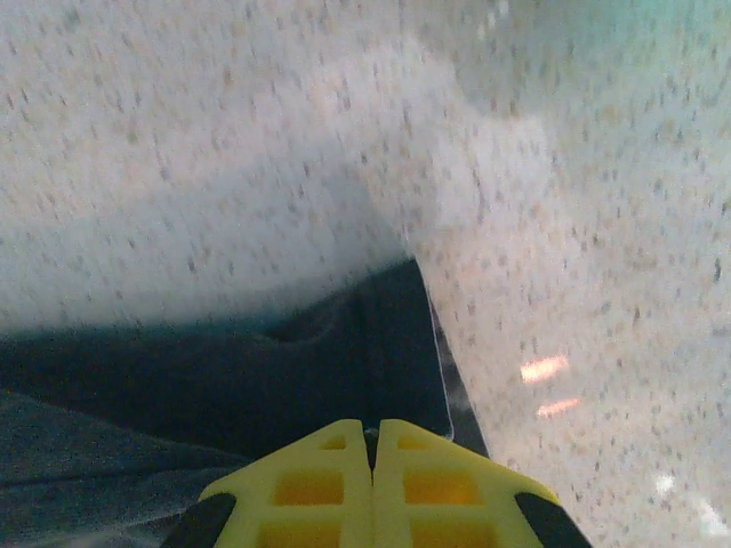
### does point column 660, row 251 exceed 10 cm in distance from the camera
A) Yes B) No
A) Yes

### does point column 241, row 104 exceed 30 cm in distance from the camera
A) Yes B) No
B) No

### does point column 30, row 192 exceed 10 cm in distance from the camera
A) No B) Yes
B) Yes

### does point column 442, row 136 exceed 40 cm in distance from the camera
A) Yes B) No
B) No

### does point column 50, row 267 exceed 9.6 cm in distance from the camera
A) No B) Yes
B) Yes

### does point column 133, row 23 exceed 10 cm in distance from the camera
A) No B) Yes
B) Yes

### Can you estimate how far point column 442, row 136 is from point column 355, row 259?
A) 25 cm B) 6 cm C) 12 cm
B) 6 cm

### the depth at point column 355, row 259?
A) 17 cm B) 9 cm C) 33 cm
A) 17 cm

